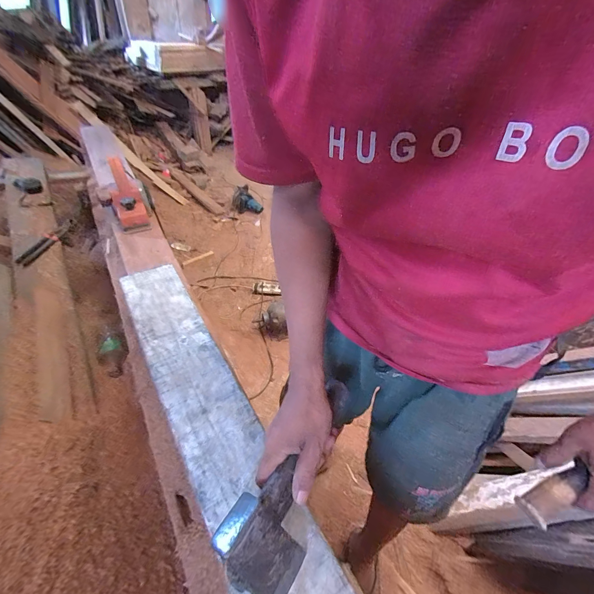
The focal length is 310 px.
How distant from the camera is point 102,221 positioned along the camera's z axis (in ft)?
3.678

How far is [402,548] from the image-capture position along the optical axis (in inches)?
38.80

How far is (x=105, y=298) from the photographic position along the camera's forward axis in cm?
138.4

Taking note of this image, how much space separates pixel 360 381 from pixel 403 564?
84.2 centimetres

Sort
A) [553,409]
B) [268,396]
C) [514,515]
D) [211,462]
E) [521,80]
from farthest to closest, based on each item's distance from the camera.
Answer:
[268,396] → [553,409] → [514,515] → [211,462] → [521,80]

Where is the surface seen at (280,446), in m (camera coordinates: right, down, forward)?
(-0.019, 0.168, 0.344)

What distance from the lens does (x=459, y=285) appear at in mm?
264

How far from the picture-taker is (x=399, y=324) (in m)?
0.346

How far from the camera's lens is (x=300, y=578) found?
0.342m

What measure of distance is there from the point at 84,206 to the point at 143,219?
33.20 inches

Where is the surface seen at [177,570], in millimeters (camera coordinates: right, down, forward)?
(-225, 516, 578)

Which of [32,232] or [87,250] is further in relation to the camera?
[87,250]

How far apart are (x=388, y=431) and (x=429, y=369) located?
0.779ft

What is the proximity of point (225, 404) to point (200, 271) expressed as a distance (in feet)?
5.569

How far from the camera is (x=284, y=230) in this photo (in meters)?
0.391

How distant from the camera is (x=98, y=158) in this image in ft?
4.609

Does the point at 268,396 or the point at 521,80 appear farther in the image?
the point at 268,396

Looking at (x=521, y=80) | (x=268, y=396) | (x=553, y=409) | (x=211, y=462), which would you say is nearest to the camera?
(x=521, y=80)

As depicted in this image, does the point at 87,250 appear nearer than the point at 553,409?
No

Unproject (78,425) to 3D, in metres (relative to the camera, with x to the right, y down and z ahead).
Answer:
(-0.447, 0.263, 0.627)

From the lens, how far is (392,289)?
30.7cm

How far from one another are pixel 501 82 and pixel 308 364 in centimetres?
29.9

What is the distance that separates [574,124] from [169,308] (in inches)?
24.29
